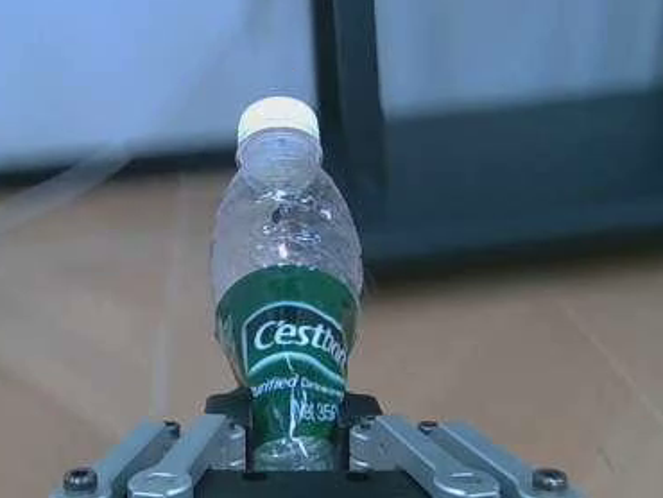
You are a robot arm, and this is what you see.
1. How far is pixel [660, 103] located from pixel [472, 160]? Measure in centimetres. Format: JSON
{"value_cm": 35.3}
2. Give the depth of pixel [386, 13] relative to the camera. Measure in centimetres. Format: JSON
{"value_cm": 104.4}
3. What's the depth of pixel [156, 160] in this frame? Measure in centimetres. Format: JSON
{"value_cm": 107.3}
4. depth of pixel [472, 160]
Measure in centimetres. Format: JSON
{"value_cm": 86.8}
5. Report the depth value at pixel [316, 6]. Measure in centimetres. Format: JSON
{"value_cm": 90.2}
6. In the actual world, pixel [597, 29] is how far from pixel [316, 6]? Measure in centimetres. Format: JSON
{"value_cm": 46.7}
